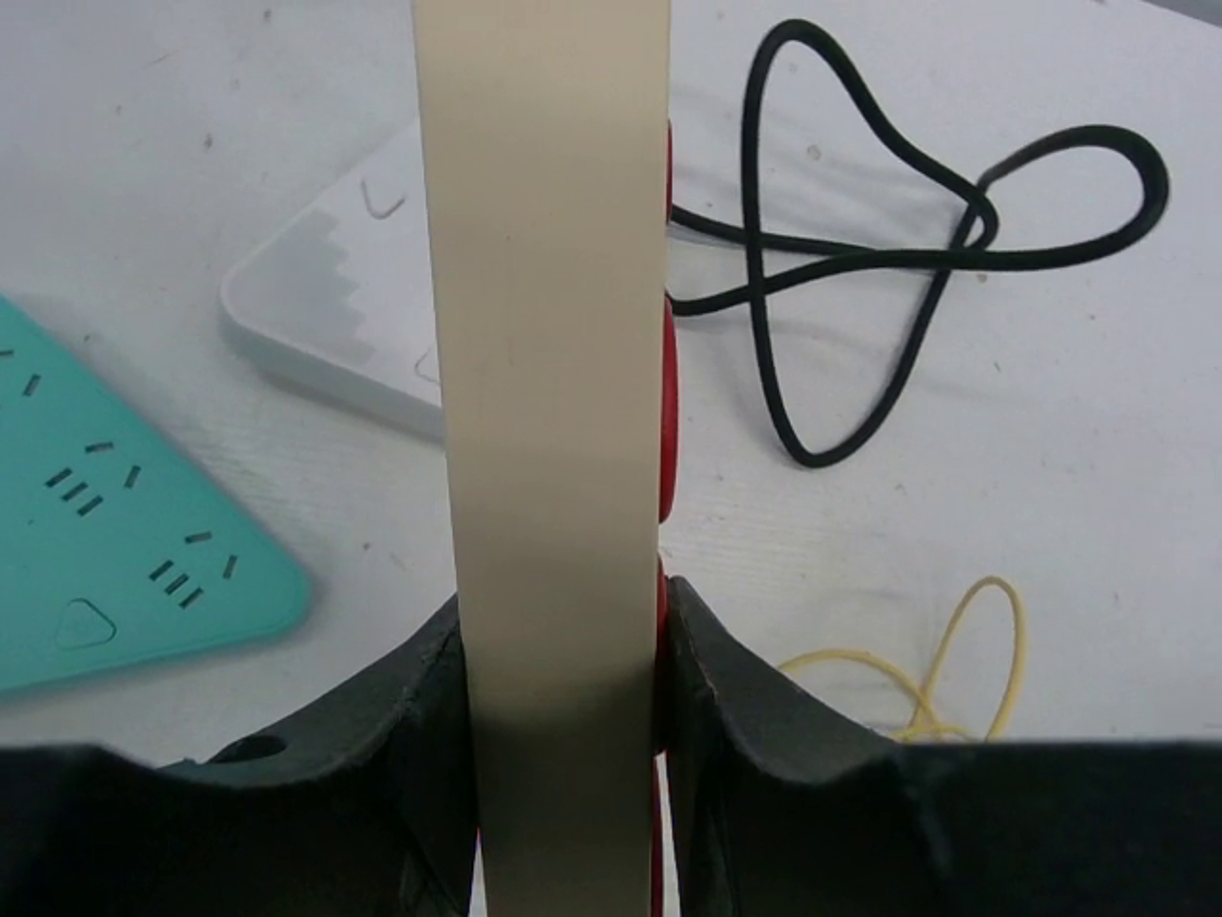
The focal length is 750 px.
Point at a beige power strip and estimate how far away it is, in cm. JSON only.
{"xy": [541, 90], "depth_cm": 7.7}
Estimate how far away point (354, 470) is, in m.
0.283
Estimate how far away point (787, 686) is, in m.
0.092
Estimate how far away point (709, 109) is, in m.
0.353
